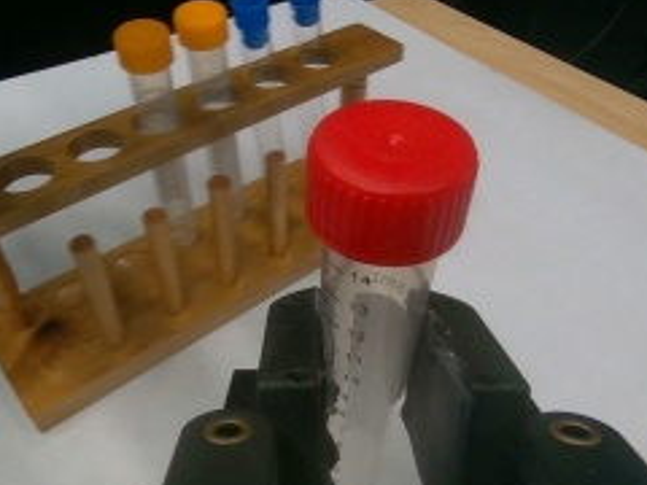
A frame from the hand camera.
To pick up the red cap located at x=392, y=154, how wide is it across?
Around 0.7 inches
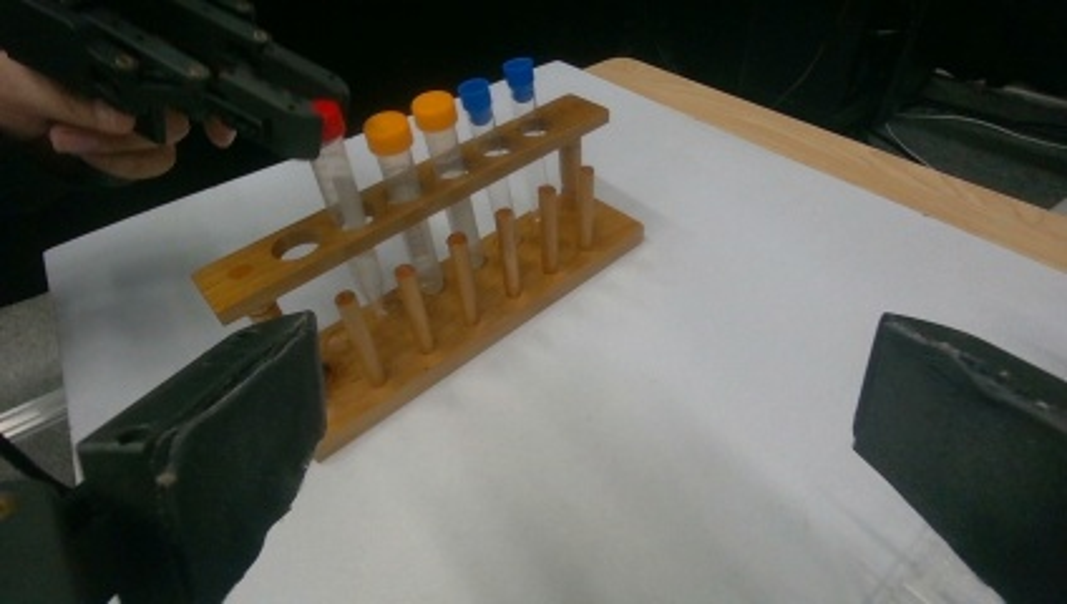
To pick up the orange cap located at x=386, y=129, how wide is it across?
Around 0.8 inches
